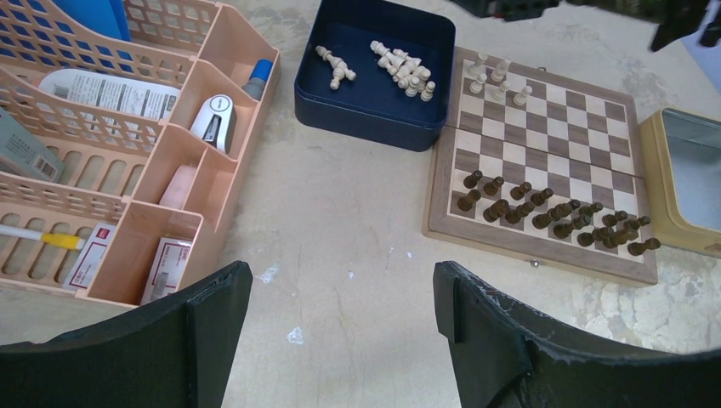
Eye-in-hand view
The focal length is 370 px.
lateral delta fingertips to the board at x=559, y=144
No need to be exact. 0.27 metres right.
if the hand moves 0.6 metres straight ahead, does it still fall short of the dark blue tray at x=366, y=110 No.
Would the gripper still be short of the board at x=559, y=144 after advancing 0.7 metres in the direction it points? No.
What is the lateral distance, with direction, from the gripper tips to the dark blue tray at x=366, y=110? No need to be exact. 0.01 metres right.
